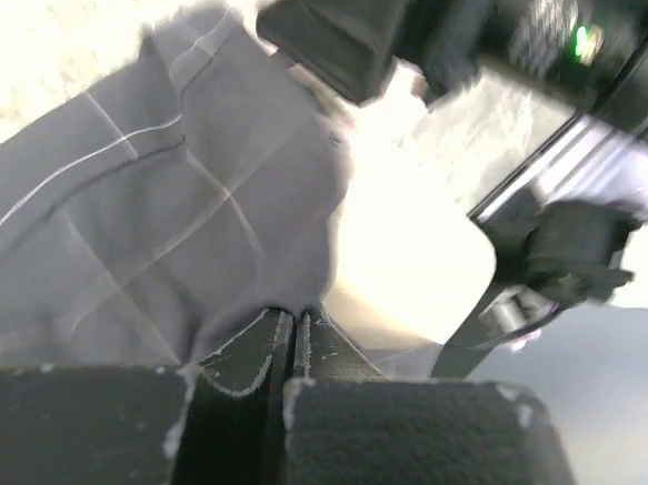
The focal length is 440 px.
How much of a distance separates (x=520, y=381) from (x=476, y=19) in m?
0.438

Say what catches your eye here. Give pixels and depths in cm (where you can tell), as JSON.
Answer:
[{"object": "pillowcase", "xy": [165, 220], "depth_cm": 28.5}, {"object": "bright pillow", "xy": [409, 263]}]

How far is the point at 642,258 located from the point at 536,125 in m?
0.252

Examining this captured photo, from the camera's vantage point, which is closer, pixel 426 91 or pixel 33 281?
pixel 426 91

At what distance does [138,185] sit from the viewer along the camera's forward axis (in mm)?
294

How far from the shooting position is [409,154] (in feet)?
1.452

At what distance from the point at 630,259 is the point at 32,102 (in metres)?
0.456

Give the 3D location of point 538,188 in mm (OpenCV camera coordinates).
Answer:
(255, -65, 517)

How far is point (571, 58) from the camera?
6.73 inches

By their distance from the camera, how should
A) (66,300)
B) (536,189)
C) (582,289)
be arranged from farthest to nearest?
(536,189) > (582,289) > (66,300)

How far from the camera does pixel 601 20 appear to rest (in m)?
0.163

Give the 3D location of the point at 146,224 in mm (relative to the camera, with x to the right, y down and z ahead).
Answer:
(-119, -12, 288)

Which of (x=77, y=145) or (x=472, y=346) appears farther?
(x=472, y=346)

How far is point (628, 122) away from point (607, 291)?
21.0cm

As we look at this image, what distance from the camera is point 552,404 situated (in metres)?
0.518

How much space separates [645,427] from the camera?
1.941ft

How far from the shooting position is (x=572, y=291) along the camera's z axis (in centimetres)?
35.2

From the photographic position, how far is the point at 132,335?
0.273m
